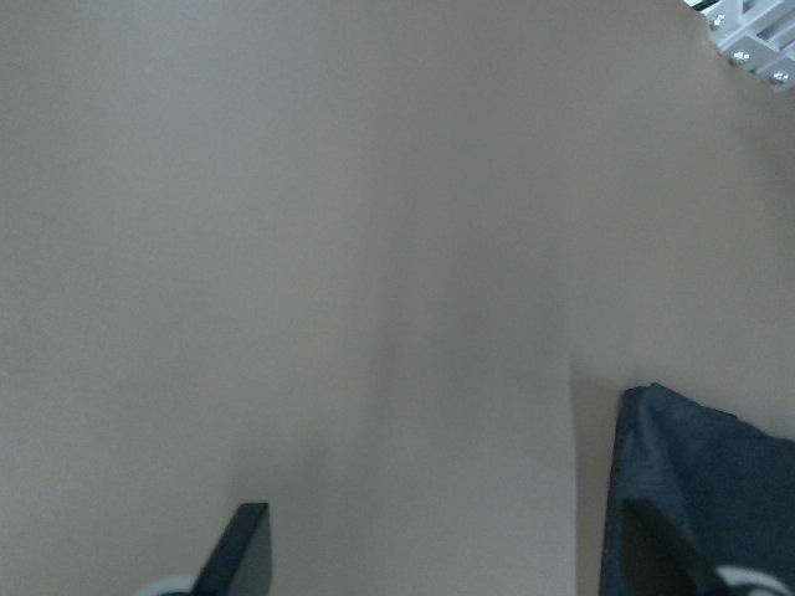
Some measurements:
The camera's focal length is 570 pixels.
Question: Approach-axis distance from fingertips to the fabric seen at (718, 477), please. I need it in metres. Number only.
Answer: 0.103

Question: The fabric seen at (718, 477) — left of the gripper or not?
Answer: no

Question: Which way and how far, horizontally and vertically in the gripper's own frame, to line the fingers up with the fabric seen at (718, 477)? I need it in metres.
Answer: right: 0.135, then down: 0.036

